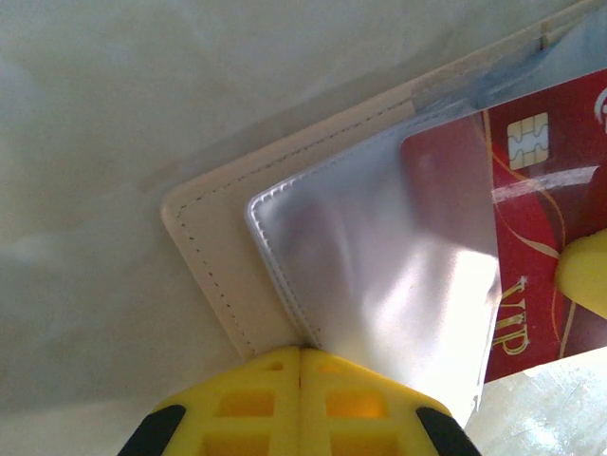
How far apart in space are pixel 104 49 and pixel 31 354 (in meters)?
0.058

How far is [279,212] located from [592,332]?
100mm

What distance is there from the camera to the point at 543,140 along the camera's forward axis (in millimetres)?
84

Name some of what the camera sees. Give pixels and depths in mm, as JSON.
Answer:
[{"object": "red credit card", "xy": [536, 237], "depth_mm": 93}]

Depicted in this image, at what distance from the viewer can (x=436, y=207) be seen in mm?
88

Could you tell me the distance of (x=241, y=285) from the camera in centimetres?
8.4

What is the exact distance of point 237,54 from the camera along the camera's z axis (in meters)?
0.071

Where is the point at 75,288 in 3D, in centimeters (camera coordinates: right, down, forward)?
(-4.3, 1.1, 7.1)

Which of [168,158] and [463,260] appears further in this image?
[463,260]

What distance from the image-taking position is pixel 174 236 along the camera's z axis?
7.6 centimetres

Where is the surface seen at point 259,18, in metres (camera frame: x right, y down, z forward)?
(-0.007, -0.040, 0.070)

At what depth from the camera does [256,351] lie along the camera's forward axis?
90 millimetres

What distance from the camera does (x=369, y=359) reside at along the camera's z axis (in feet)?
0.318

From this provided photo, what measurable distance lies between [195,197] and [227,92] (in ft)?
0.070

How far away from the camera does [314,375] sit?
0.248 feet

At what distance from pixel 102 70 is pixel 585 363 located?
20.6cm

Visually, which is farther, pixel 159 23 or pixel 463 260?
pixel 463 260
